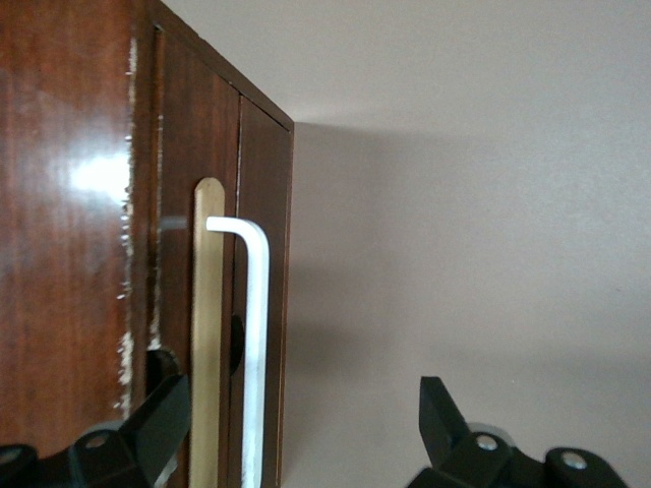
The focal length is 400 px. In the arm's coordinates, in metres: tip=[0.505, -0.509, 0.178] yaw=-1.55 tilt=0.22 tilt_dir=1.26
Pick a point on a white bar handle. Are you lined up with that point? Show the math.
White bar handle: at (247, 229)
Where the gripper would land: (363, 314)
Gap right in the image ~ -0.037 m
Gap up in the image ~ 0.073 m
Image right, in the arm's axes = (cos(yaw), sin(yaw)) = (cos(-1.55), sin(-1.55)) = (0.021, -1.000)
Image up, in the arm's axes = (-sin(yaw), cos(yaw)) = (1.000, 0.021)
Move = gap right * image right + gap up * image up = -0.037 * (0.021, -1.000) + 0.073 * (1.000, 0.021) = (0.072, 0.039) m
Goal = tip + move = (0.505, -0.509) + (0.072, 0.039) = (0.577, -0.470) m
Distance to move = sqrt(0.072**2 + 0.039**2) = 0.082 m
Lined up (within 0.02 m)? 0.082 >= 0.02, so no
